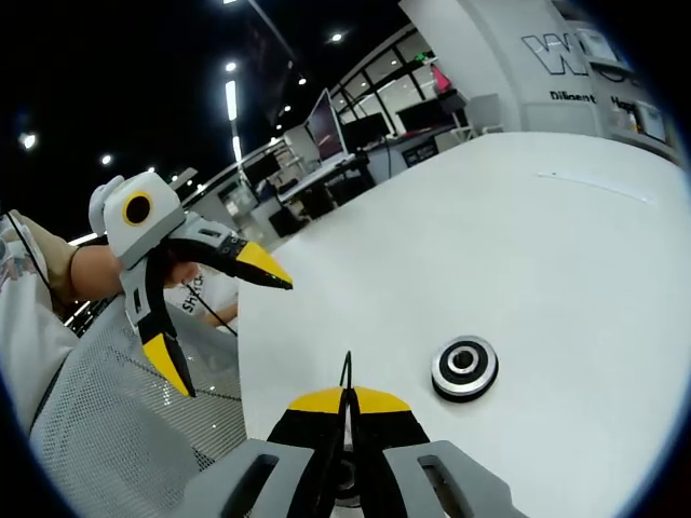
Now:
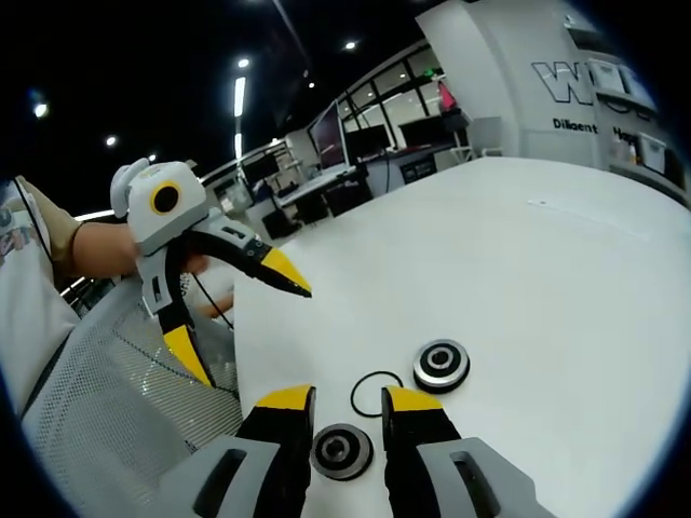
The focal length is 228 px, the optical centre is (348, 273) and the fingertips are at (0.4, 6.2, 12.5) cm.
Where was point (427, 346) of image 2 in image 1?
[446, 346]
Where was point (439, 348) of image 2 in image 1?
[461, 347]
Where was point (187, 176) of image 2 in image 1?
[157, 184]
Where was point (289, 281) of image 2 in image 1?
[267, 273]
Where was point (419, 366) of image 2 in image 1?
[438, 371]
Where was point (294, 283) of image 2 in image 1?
[271, 275]
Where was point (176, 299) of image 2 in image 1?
[156, 309]
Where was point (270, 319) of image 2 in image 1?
[272, 322]
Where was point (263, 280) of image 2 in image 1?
[243, 277]
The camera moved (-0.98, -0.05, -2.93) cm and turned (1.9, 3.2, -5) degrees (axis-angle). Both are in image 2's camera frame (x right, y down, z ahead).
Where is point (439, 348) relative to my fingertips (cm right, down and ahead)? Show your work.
Match in image 1: (461, 347)
Lens distortion: too large to triangulate
Depth ≈ 15.6 cm
Right of the camera ≈ 6.9 cm
Down from the camera ≈ 5.7 cm
Offset = (right, down, depth) − fingertips = (6.9, 5.7, 15.6) − (0.4, 6.2, 12.5) = (6.5, -0.5, 3.1) cm
Would the fingertips close on that exact spot? no
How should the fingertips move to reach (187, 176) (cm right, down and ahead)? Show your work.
Match in image 1: (157, 184)
Lens distortion: too large to triangulate
Depth ≈ 14.1 cm
Right of the camera ≈ -13.3 cm
Down from the camera ≈ -8.0 cm
Offset = (right, down, depth) − fingertips = (-13.3, -8.0, 14.1) − (0.4, 6.2, 12.5) = (-13.7, -14.2, 1.6) cm
Would the fingertips close on that exact spot? no
